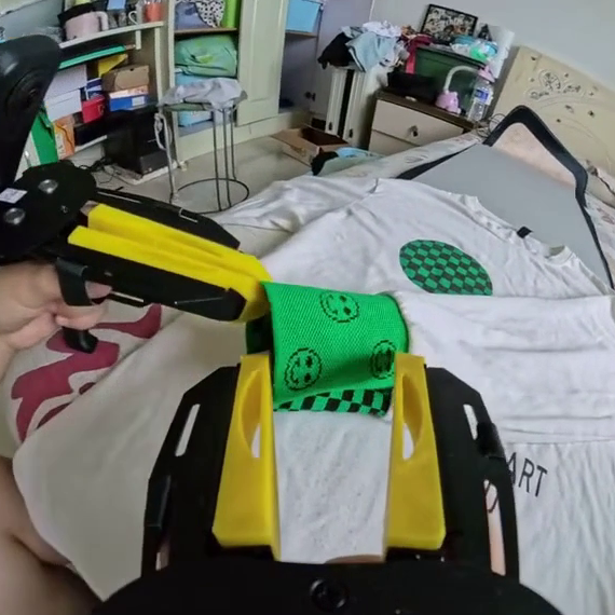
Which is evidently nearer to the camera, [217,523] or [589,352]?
[217,523]

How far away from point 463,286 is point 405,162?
50.5cm

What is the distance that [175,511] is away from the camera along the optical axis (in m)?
0.057

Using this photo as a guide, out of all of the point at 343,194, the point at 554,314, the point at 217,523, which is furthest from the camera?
the point at 343,194

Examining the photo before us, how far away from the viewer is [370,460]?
0.591 ft

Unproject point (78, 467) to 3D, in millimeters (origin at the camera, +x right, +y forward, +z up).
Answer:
(-160, 154, -100)

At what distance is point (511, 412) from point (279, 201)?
0.385 m

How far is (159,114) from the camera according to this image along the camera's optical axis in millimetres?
1095

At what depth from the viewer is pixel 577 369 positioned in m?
0.245

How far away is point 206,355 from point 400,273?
0.216 meters

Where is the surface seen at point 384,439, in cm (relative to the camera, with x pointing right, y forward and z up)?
(5.3, 19.1, -9.0)

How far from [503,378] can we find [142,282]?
275mm

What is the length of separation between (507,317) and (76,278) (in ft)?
1.202

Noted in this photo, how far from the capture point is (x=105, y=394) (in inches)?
7.45

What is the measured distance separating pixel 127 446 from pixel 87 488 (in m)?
0.042

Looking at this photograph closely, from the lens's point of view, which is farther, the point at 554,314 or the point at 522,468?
the point at 554,314

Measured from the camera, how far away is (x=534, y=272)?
0.371 metres

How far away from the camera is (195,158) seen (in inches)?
73.26

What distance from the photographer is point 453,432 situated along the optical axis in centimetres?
7.3

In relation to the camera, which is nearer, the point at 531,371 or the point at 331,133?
the point at 531,371

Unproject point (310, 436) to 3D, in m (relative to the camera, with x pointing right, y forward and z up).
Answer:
(0.001, 0.189, -0.085)

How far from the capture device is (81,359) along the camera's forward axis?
0.210 meters

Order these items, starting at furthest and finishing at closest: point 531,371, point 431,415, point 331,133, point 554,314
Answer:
point 331,133 > point 554,314 > point 531,371 > point 431,415
